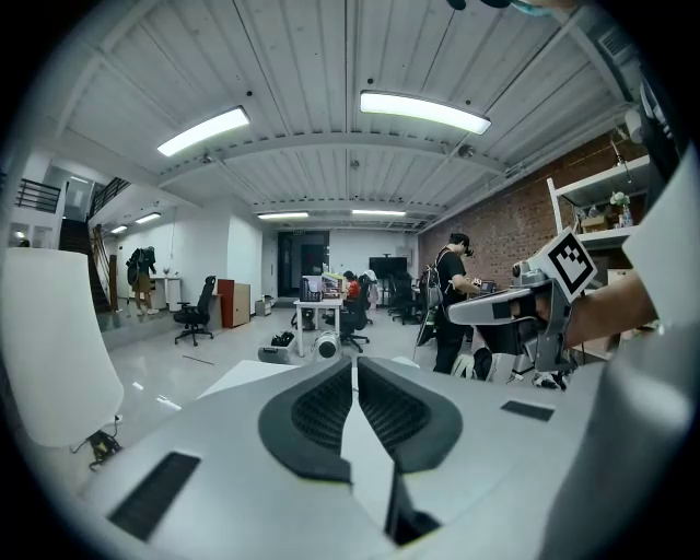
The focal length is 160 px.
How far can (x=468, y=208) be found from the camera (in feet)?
9.06

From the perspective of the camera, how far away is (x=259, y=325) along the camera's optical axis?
10.522 ft

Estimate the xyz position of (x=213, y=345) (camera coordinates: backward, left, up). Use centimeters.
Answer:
(-202.3, 211.3, -101.8)

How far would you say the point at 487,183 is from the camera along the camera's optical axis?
2023 millimetres

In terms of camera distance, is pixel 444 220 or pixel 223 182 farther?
pixel 444 220

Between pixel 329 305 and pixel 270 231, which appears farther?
pixel 270 231

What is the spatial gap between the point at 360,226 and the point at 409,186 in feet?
5.78

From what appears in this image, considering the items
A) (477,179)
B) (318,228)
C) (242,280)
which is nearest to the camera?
(477,179)

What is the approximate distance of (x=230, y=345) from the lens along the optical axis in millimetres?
2137

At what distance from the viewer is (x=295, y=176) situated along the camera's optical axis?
2594mm

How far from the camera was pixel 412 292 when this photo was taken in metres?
4.02

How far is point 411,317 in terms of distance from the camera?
386.6 centimetres

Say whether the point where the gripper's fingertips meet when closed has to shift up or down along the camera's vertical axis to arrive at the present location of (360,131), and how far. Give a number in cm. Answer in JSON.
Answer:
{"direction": "up", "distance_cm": 187.3}

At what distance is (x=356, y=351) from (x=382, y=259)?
9.611 ft

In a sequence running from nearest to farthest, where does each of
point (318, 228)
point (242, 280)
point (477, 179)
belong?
point (477, 179)
point (242, 280)
point (318, 228)

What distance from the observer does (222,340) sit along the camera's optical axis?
2.24 meters

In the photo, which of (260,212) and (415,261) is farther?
(415,261)

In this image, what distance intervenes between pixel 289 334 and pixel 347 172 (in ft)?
9.06

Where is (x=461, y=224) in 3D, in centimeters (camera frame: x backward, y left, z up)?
(-305.5, -237.0, 117.6)

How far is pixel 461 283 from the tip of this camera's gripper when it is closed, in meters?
1.23

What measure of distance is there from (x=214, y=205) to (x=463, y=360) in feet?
16.16

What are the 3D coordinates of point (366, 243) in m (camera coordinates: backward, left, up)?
(-4.523, -0.463, 1.011)

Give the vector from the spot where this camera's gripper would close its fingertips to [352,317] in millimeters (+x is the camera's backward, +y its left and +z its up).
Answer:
(-2154, -25, -483)

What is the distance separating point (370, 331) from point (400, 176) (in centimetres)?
294.3

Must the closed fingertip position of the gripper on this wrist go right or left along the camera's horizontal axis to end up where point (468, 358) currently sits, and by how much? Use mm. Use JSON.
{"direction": "right", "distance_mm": 1088}

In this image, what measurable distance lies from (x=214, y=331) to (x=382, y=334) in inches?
125.15

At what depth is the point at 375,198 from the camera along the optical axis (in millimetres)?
3544
